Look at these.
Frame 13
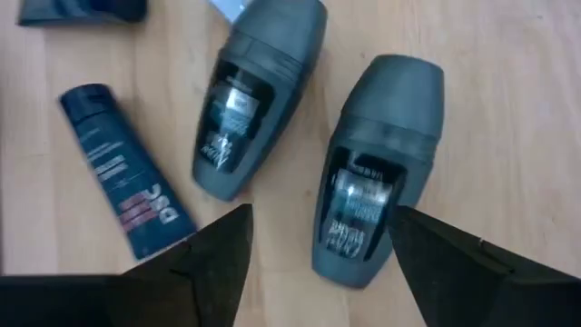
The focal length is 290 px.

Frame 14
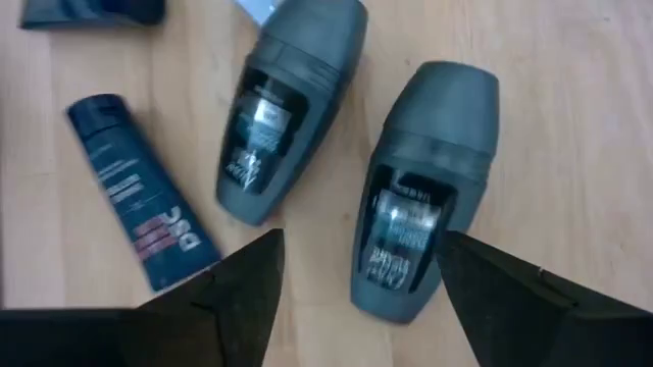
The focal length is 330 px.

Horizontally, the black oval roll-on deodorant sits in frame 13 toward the right.
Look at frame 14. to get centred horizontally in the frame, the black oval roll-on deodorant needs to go left.
